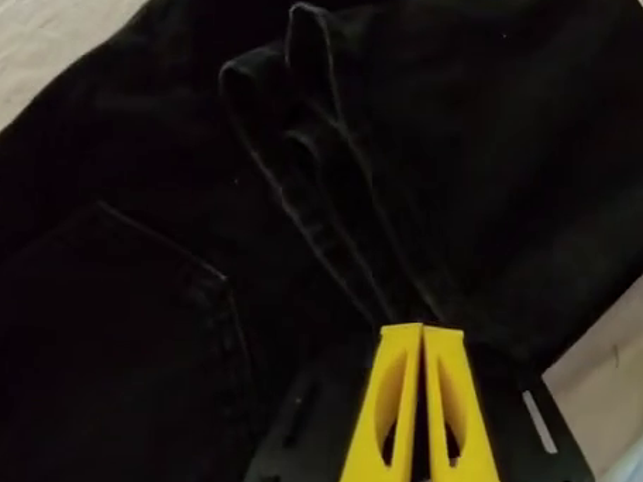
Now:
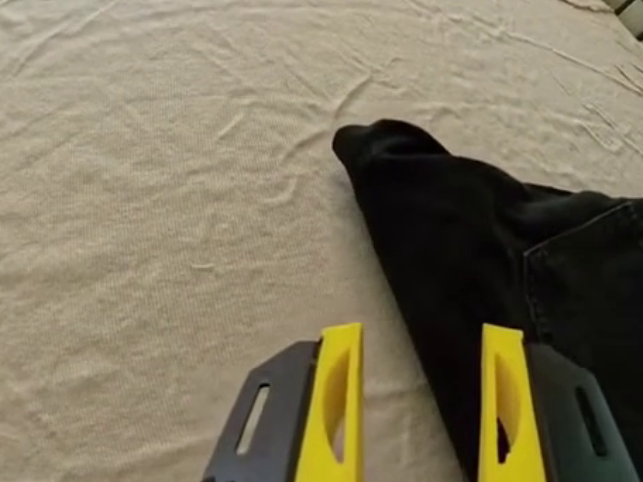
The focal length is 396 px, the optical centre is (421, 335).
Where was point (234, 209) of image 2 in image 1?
hidden
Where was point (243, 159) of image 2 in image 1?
hidden
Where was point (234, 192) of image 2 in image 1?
hidden
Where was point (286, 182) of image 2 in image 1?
hidden
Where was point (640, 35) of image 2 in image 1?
out of view
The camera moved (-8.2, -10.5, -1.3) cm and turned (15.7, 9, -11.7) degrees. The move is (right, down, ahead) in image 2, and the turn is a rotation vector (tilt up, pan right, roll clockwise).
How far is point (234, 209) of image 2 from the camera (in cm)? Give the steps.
Match in image 1: hidden, so can't triangulate
Depth by eye ≈ 23.2 cm
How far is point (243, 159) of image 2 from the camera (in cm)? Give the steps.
Match in image 1: hidden, so can't triangulate
Depth by eye ≈ 24.1 cm
